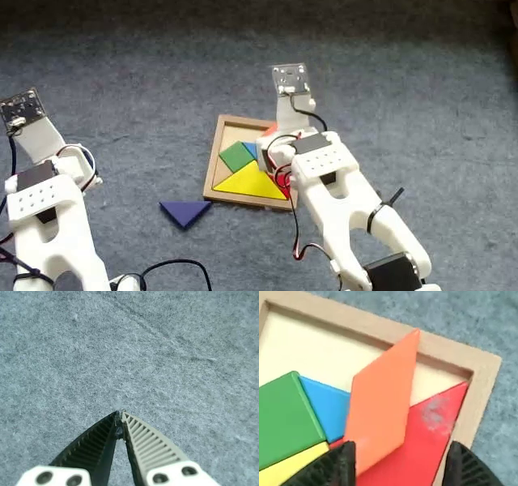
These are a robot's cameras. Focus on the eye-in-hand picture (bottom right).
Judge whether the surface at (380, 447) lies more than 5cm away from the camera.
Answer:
yes
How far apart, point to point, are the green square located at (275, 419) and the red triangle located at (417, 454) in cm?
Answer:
approx 6.6cm
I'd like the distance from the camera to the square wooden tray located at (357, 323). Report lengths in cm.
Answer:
About 14.6cm from the camera.
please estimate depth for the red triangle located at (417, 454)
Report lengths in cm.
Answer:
Close to 14.1cm.
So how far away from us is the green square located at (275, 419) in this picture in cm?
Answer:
Roughly 14.4cm.
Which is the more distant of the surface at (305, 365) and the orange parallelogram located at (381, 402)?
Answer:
Looks like the surface at (305, 365).
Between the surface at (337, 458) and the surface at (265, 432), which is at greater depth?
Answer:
The surface at (265, 432) lies farther out.
